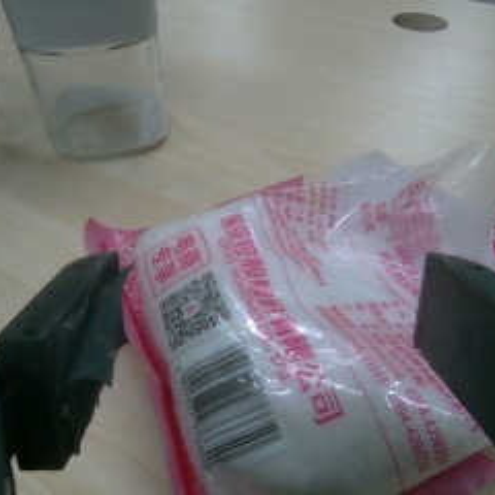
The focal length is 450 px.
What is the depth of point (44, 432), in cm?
6.7
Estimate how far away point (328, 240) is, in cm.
17.4
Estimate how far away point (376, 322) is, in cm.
14.2
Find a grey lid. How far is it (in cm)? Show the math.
Position in the image: (54, 25)
Edge pixels: (11, 25), (155, 25)
Span in pixels = 155 - 11 = 144 px
Real span ≈ 6.9 cm
Depth = focal length * real span / span in pixels = 450 * 6.9 / 144 = 21.6 cm
